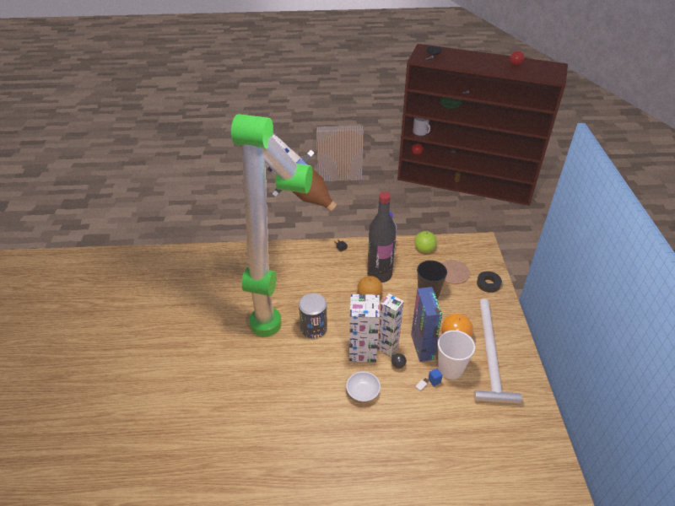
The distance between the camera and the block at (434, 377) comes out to 4.5 feet.
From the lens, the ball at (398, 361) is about 4.6 feet away.
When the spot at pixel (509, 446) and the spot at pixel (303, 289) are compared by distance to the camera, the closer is the spot at pixel (509, 446).
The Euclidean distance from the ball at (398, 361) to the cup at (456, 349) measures 0.5 feet.
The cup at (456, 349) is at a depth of 4.7 feet.
